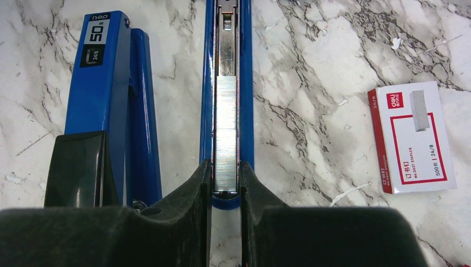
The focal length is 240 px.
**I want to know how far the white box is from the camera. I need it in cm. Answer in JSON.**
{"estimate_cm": 14.9}

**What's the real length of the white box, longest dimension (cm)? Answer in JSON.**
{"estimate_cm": 6.7}

